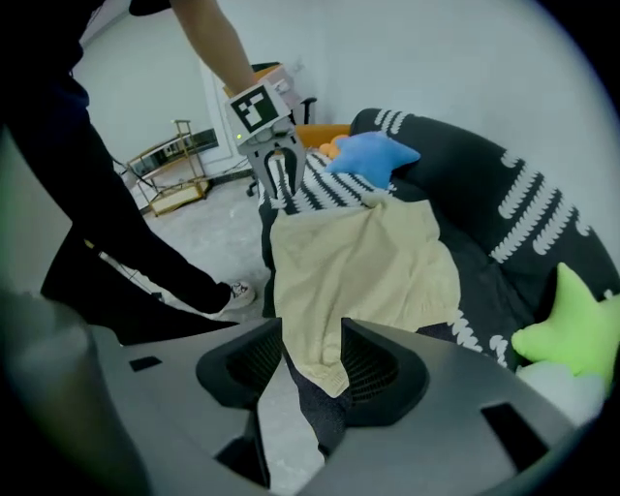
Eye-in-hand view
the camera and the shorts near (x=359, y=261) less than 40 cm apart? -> Yes.
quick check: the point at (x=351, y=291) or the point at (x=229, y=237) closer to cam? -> point at (x=351, y=291)
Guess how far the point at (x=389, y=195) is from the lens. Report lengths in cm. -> 42.4
